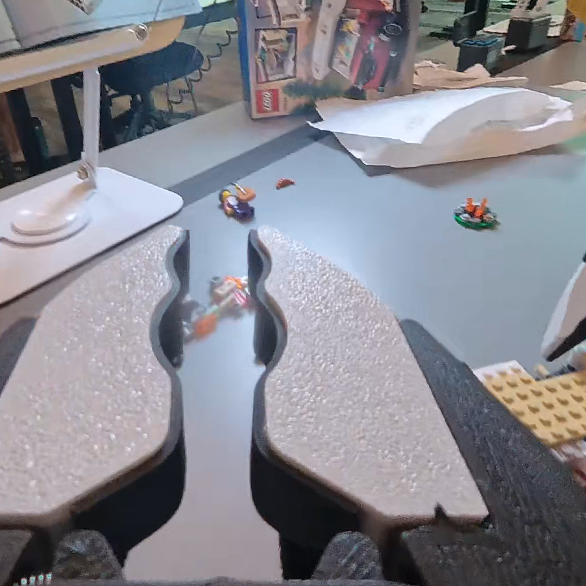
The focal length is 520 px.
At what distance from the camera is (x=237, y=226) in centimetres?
46.3

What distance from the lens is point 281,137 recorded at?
633 millimetres

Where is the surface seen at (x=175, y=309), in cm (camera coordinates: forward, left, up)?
(10.0, 2.4, -0.3)

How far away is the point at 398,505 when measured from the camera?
69mm

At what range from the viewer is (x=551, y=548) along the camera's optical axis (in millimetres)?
67

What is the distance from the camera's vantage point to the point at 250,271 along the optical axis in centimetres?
12.6

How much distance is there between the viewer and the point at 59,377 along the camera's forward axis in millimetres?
78

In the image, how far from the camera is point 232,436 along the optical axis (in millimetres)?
286

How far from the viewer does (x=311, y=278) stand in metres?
0.107

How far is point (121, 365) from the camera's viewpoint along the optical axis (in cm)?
8.2
